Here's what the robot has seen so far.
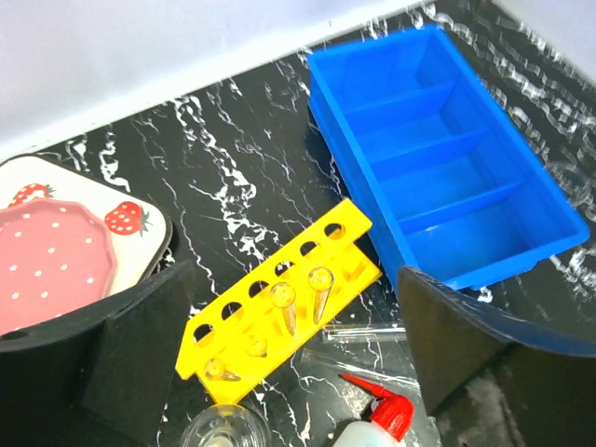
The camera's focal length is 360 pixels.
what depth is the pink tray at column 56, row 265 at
426 mm

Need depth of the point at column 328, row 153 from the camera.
517 mm

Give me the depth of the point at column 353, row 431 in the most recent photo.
335 mm

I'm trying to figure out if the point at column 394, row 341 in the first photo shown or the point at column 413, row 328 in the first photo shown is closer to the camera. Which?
The point at column 413, row 328 in the first photo shown

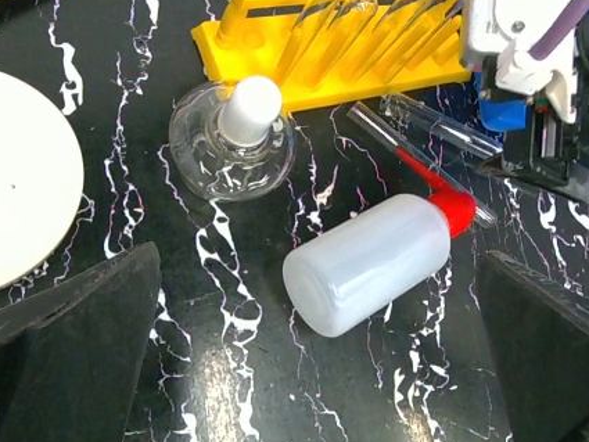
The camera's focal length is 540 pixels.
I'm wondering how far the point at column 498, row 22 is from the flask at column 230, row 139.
154 mm

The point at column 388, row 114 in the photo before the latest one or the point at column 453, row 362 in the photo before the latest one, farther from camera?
The point at column 388, row 114 in the photo before the latest one

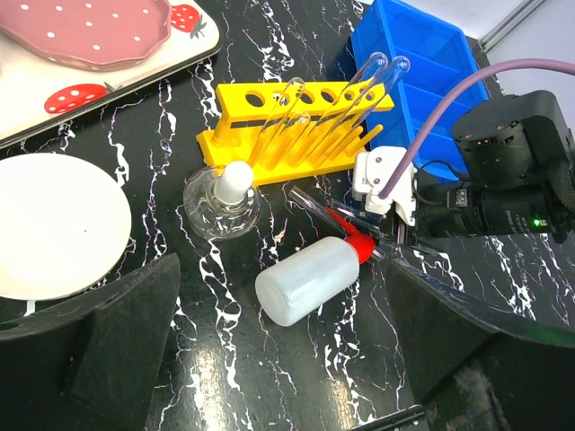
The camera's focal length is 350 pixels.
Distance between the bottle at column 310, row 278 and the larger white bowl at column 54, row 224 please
237 mm

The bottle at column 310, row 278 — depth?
342 mm

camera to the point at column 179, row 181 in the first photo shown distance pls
494 mm

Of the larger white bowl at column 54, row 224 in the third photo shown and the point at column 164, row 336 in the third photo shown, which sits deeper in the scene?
The larger white bowl at column 54, row 224 in the third photo shown

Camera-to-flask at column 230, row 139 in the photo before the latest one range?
305 mm

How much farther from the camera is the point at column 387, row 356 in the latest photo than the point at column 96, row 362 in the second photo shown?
296 mm

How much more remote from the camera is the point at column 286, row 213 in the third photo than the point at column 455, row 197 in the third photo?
99 mm

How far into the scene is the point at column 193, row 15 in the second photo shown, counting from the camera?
397 mm

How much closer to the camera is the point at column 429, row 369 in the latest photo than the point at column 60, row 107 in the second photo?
242 mm

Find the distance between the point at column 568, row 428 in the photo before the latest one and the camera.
94 mm

